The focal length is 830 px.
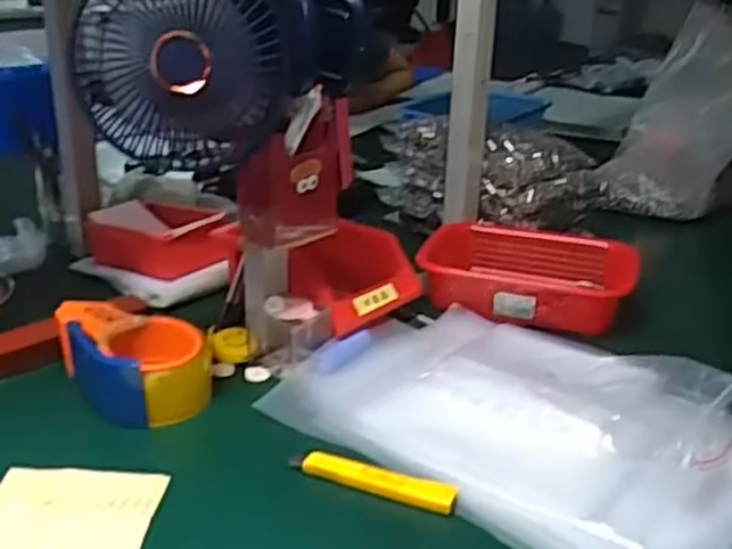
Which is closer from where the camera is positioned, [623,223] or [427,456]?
[427,456]

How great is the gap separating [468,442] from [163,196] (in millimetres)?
540

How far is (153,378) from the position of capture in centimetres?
65.9

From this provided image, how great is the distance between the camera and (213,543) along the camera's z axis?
1.818 feet

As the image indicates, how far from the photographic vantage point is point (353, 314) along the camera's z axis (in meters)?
0.771

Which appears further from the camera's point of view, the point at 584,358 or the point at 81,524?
the point at 584,358

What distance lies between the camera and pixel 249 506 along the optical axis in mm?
579

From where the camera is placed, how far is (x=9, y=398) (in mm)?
685

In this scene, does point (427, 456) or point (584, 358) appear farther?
point (584, 358)

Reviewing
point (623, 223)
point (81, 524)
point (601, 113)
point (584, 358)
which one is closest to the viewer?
point (81, 524)

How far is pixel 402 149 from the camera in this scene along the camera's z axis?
103.4 centimetres

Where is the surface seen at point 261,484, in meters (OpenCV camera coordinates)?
(-0.076, 0.152, 0.596)

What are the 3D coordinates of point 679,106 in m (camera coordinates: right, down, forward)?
(0.435, -0.234, 1.159)

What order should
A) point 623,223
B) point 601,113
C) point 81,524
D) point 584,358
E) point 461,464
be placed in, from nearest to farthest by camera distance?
point 81,524 < point 461,464 < point 584,358 < point 623,223 < point 601,113

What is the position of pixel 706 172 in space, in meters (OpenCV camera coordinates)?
(0.456, -0.137, 1.117)

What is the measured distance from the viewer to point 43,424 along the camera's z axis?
65.4 cm

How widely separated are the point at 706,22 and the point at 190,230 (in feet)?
2.463

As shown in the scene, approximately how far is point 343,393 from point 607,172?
642 mm

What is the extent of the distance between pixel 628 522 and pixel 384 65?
4.728ft

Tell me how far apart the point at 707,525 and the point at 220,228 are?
1.707ft

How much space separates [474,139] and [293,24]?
380 millimetres

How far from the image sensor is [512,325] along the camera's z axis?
0.799 metres

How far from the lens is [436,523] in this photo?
22.10 inches
